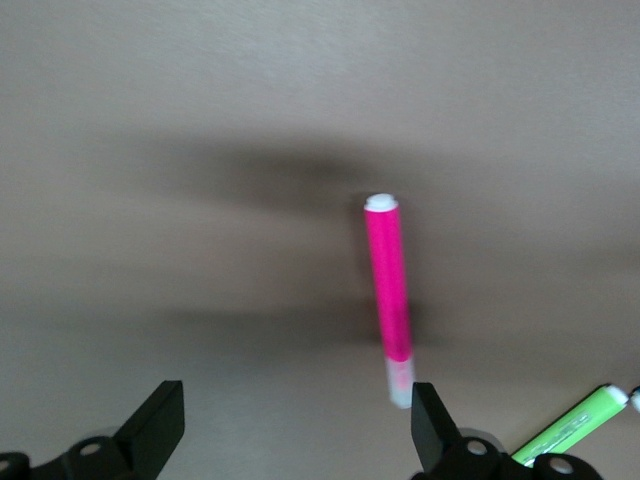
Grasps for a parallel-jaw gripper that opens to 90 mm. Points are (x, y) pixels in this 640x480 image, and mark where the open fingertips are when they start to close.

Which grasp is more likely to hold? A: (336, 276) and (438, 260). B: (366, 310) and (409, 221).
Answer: A

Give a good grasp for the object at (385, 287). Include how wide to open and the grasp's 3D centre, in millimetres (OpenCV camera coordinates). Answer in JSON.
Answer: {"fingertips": [[360, 316], [424, 304]], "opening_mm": 37, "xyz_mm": [39, 37, 220]}

